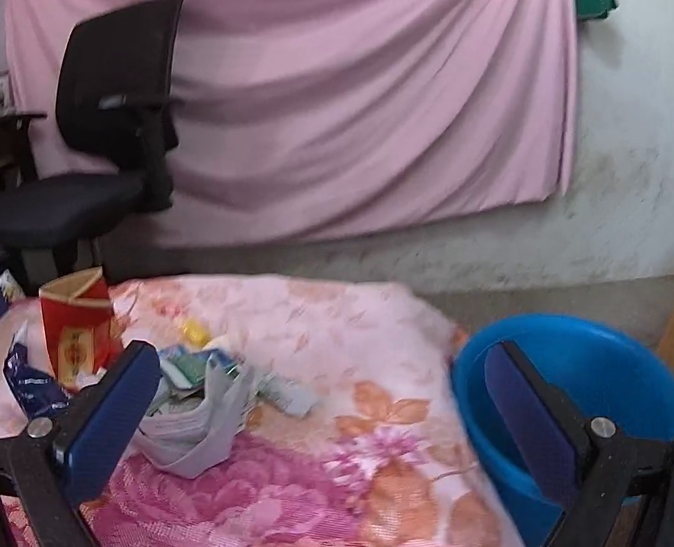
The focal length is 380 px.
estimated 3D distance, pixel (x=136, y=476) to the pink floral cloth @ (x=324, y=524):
10.5 cm
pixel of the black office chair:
(x=101, y=135)
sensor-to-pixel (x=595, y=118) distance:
107.0 cm
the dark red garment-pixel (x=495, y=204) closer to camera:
Can't see any dark red garment
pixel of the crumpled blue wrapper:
(x=31, y=389)
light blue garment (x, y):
Can't see any light blue garment
